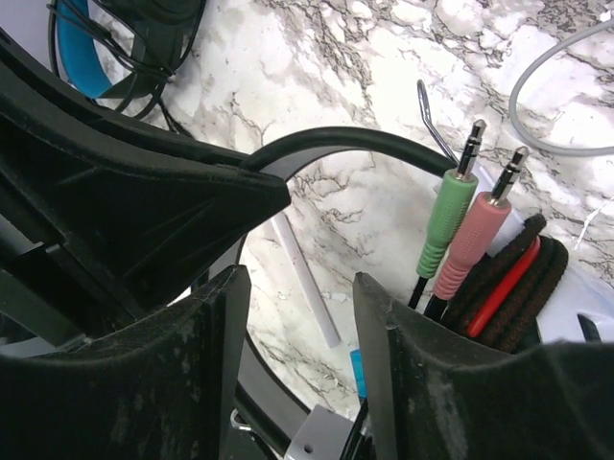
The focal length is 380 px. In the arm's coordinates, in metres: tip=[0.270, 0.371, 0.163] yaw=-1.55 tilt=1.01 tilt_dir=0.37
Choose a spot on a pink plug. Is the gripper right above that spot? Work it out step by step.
Pink plug: pixel (491, 208)
Going straight down, the gripper lands at: (399, 266)
Offset right in the image ≈ 0.072 m
Offset up in the image ≈ 0.022 m
Image right, in the arm's axes = (cos(yaw), sin(yaw)) = (cos(-1.55), sin(-1.55)) = (0.021, -1.000)
Image up, in the arm's axes = (-sin(yaw), cos(yaw)) = (1.000, 0.021)
Move = offset right × image right + offset up × image up = 0.072 × (0.021, -1.000) + 0.022 × (1.000, 0.021) = (0.024, -0.072) m
Goal = tip + move = (0.270, 0.371) + (0.024, -0.072) = (0.294, 0.299) m
Length of the move = √(0.024² + (-0.072)²) = 0.076 m
Lined up (within 0.02 m)? 0.076 ≥ 0.02, so no
